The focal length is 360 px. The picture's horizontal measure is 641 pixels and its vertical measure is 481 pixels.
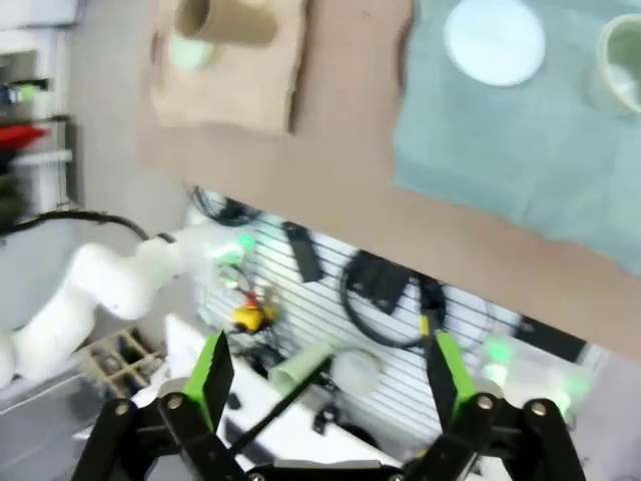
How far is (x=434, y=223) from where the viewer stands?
0.50 m

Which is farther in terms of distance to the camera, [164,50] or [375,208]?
[164,50]

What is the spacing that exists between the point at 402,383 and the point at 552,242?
19.54 inches

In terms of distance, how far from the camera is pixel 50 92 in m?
2.83

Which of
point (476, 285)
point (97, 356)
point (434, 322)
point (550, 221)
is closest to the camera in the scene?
point (550, 221)

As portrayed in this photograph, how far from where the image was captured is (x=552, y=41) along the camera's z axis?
33.4 cm

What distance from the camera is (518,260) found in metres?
0.45

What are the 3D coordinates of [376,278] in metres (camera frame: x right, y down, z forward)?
(0.107, 0.055, 0.732)

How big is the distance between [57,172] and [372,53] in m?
4.08

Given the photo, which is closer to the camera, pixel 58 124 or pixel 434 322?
pixel 434 322

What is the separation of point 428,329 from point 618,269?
37.3 cm

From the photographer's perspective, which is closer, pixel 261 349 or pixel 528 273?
pixel 528 273

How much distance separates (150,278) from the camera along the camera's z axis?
0.70m

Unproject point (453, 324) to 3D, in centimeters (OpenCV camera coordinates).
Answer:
(25.8, 14.5, 68.2)

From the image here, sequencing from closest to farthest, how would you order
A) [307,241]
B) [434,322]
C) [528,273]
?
[528,273], [434,322], [307,241]

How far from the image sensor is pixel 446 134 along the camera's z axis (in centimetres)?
44.0

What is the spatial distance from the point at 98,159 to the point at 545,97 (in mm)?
3412

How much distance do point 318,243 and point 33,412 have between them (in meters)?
3.48

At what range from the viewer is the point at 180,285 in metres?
2.51

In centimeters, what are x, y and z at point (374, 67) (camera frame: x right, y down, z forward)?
(7.4, -26.7, 48.1)

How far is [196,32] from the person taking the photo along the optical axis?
1.529 ft

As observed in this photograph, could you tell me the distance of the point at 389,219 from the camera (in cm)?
54.0

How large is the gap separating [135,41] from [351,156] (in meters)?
2.54
